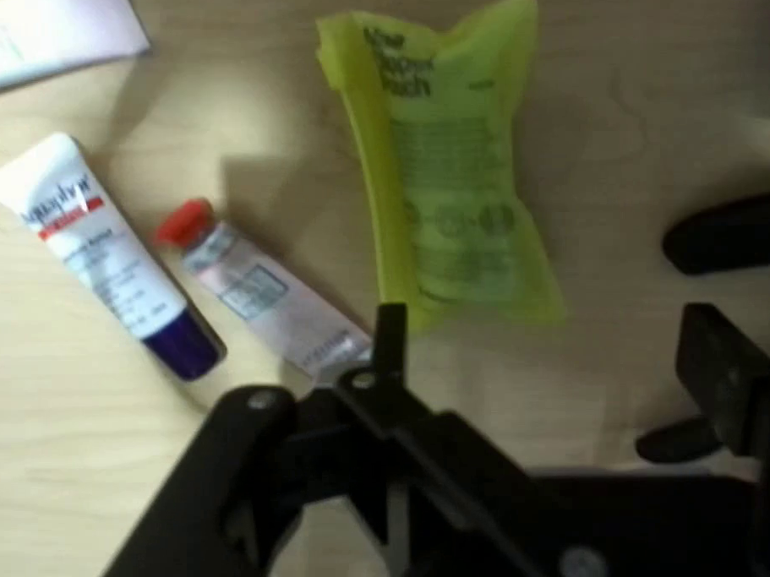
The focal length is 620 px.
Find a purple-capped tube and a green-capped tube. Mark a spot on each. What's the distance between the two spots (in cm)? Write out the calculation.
Purple-capped tube: at (113, 259), depth ≈ 18.5 cm
Green-capped tube: at (24, 36), depth ≈ 17.0 cm
Offset across the image ≈ 6.3 cm
Depth offset = 18.5 - 17.0 = 1.5 cm
Distance = sqrt(offset across the image^2 + depth offset^2) = sqrt(6.3^2 + 1.5^2) = 6.5 cm
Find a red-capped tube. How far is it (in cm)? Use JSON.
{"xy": [273, 294], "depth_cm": 19.7}
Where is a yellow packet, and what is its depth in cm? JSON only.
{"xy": [454, 163], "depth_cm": 17.6}
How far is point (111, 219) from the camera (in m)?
0.185
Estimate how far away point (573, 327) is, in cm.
21.2
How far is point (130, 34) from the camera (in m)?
0.174
